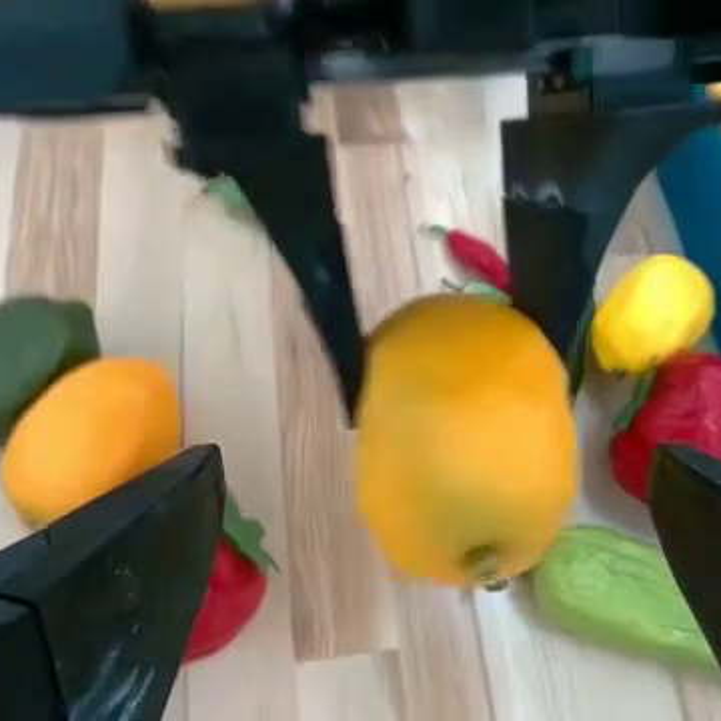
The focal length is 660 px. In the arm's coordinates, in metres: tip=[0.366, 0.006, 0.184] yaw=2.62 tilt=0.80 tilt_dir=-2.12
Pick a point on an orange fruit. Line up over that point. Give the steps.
Orange fruit: at (469, 479)
Going straight down, the gripper lands at: (426, 514)
Gap right in the image ~ 0.008 m
Gap up in the image ~ 0.006 m
Image right, in the arm's axes = (cos(yaw), sin(yaw)) = (cos(2.62), sin(2.62)) = (-0.867, 0.498)
Image up, in the arm's axes = (-sin(yaw), cos(yaw)) = (-0.498, -0.867)
Move = gap right * image right + gap up * image up = 0.008 * (-0.867, 0.498) + 0.006 * (-0.498, -0.867) = (-0.010, -0.001) m
Goal = tip + move = (0.366, 0.006) + (-0.010, -0.001) = (0.356, 0.005) m
Distance to move = sqrt((-0.010)**2 + (-0.001)**2) = 0.010 m
Lined up before the move (within 0.02 m)? 0.010 < 0.02, so yes
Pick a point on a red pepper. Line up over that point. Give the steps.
Red pepper: at (699, 407)
Going straight down, the gripper lands at: (426, 514)
Gap right in the image ~ 0.117 m
Gap up in the image ~ 0.064 m
Image right, in the arm's axes = (cos(yaw), sin(yaw)) = (cos(2.62), sin(2.62)) = (-0.867, 0.498)
Image up, in the arm's axes = (-sin(yaw), cos(yaw)) = (-0.498, -0.867)
Move = gap right * image right + gap up * image up = 0.117 * (-0.867, 0.498) + 0.064 * (-0.498, -0.867) = (-0.133, 0.003) m
Goal = tip + move = (0.366, 0.006) + (-0.133, 0.003) = (0.233, 0.009) m
Distance to move = sqrt((-0.133)**2 + 0.003**2) = 0.133 m
Lined up before the move (within 0.02 m)? 0.133 >= 0.02, so no
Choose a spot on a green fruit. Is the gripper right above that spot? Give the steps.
Green fruit: at (29, 339)
Going straight down, the gripper lands at: (426, 514)
Gap right in the image ~ -0.154 m
Gap up in the image ~ 0.096 m
Image right, in the arm's axes = (cos(yaw), sin(yaw)) = (cos(2.62), sin(2.62)) = (-0.867, 0.498)
Image up, in the arm's axes = (-sin(yaw), cos(yaw)) = (-0.498, -0.867)
Move = gap right * image right + gap up * image up = -0.154 * (-0.867, 0.498) + 0.096 * (-0.498, -0.867) = (0.086, -0.160) m
Goal = tip + move = (0.366, 0.006) + (0.086, -0.160) = (0.452, -0.154) m
Distance to move = sqrt(0.086**2 + (-0.160)**2) = 0.182 m
Lined up (within 0.02 m)? 0.182 >= 0.02, so no
